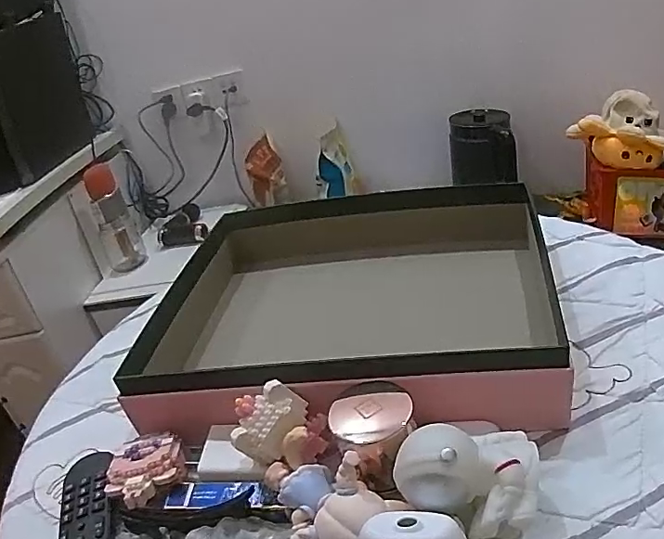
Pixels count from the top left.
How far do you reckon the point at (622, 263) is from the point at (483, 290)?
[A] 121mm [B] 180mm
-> [A]
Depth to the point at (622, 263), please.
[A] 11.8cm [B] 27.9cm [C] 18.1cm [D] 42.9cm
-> [D]
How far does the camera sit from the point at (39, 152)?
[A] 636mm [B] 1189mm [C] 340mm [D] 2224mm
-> [B]
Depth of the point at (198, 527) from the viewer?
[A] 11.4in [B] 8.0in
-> [A]
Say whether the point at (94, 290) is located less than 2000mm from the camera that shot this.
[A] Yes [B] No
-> [A]
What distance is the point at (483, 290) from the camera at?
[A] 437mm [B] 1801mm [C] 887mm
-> [A]
